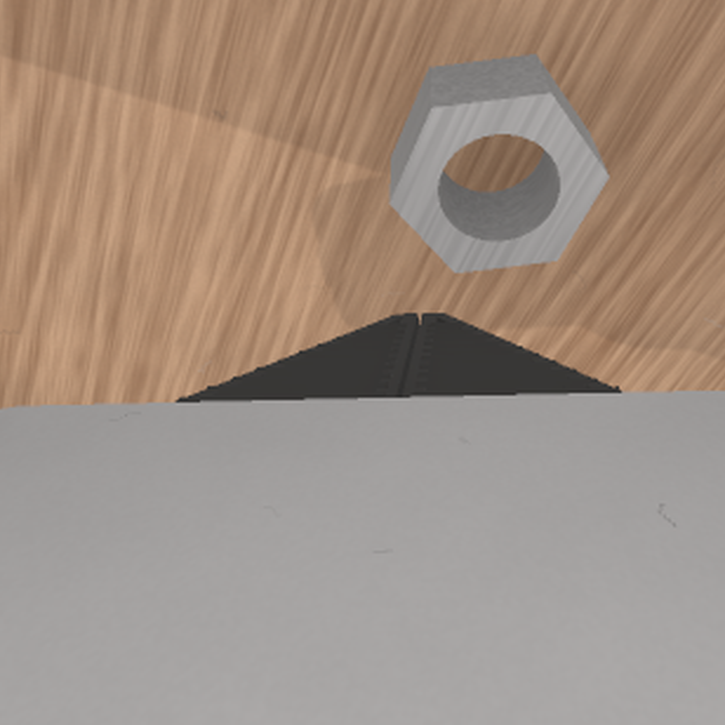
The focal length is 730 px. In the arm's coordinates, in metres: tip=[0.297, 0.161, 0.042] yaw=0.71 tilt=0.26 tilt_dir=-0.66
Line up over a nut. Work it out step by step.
Nut: at (507, 213)
Going straight down, the gripper lands at: (419, 247)
Error right in the image ≈ 0.019 m
Error up in the image ≈ 0.015 m
Image right, in the arm's axes = (cos(yaw), sin(yaw)) = (cos(0.71), sin(0.71)) = (0.758, 0.652)
Image up, in the arm's axes = (-sin(yaw), cos(yaw)) = (-0.652, 0.758)
Move = error right * image right + error up * image up = 0.019 * (0.758, 0.652) + 0.015 * (-0.652, 0.758) = (0.005, 0.024) m
Goal = tip + move = (0.297, 0.161) + (0.005, 0.024) = (0.302, 0.185) m
Distance to move = sqrt(0.005^2 + 0.024^2) = 0.025 m
Lined up to begin with (within 0.02 m)? 0.025 >= 0.02, so no
